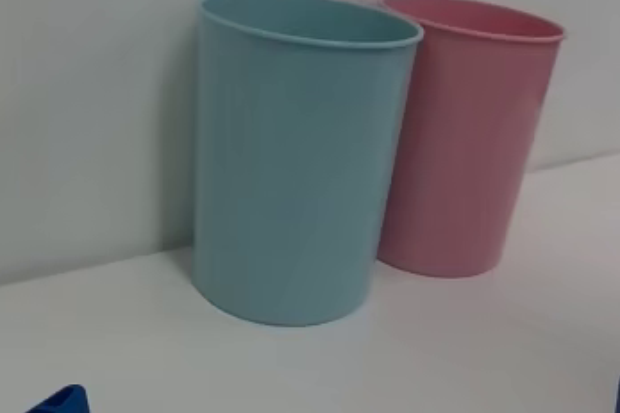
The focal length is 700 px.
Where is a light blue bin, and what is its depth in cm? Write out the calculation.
Position in the image: (295, 129)
Opposite edges: (197, 142), (389, 178)
Apparent span = √((389 - 197)² + (178 - 142)²) = 195 px
Real span ≈ 14.3 cm
Distance = focal length × real span / apparent span = 700 × 14.3 / 195 = 51.3 cm
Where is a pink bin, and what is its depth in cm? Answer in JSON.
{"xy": [477, 93], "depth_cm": 56.1}
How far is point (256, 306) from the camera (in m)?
0.532
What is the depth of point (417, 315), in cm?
57.7
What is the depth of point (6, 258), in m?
0.543
